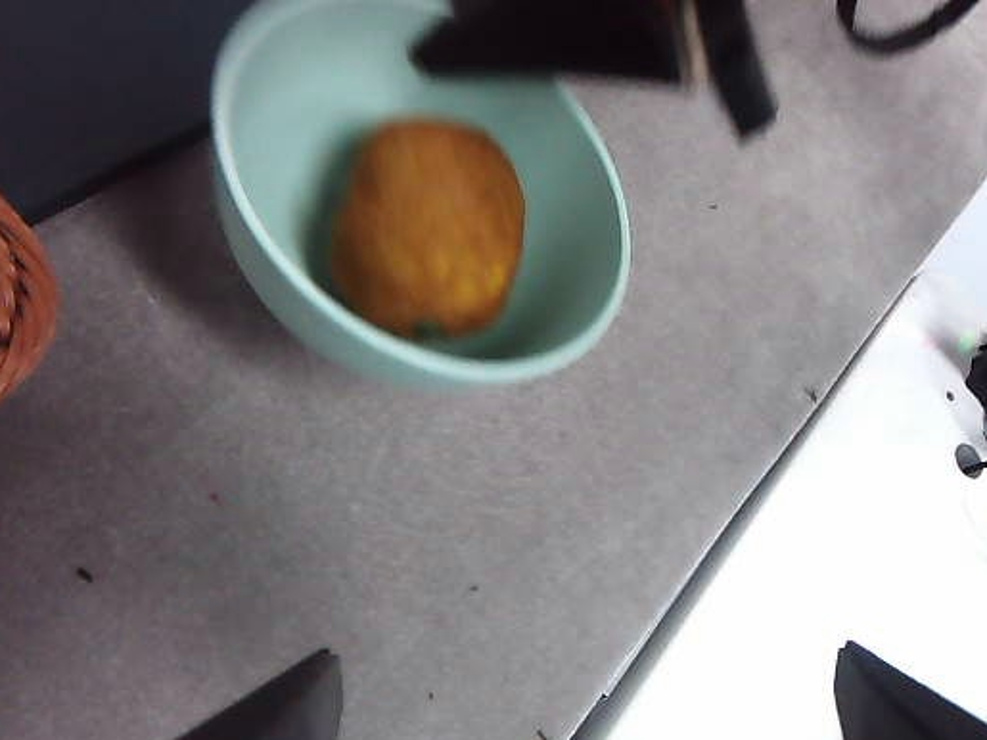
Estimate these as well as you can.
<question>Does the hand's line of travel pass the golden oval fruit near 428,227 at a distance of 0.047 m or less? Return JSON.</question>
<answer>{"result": false}</answer>
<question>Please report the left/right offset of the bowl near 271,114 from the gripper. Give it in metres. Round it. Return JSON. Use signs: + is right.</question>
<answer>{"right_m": -0.10}</answer>
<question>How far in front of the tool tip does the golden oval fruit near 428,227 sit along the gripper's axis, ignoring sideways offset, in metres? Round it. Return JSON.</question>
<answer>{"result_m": 0.18}</answer>
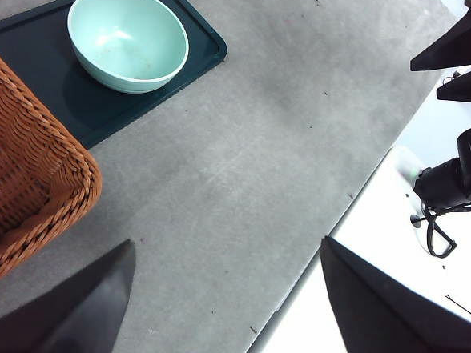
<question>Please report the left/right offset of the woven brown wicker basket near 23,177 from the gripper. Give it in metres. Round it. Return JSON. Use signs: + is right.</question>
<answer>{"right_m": -0.18}</answer>
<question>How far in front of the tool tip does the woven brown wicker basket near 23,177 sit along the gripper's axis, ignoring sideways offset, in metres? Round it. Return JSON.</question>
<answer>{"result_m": 0.19}</answer>
